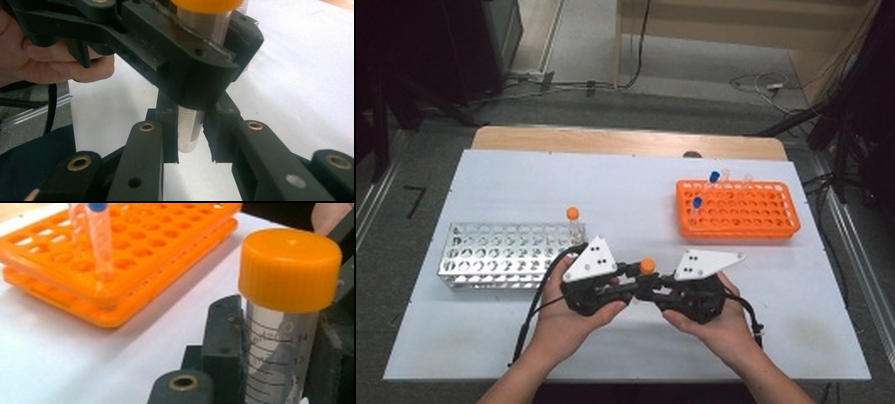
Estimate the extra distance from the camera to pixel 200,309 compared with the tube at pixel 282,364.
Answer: Approximately 25.4 centimeters
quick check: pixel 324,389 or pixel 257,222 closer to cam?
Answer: Pixel 324,389
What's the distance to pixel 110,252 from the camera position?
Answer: Approximately 27.2 centimeters
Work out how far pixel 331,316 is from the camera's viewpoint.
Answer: Approximately 8.6 centimeters
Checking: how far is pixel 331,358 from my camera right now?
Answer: Approximately 7.6 centimeters
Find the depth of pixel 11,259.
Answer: Approximately 31.4 centimeters
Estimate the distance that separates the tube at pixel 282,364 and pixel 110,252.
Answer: Approximately 20.7 centimeters
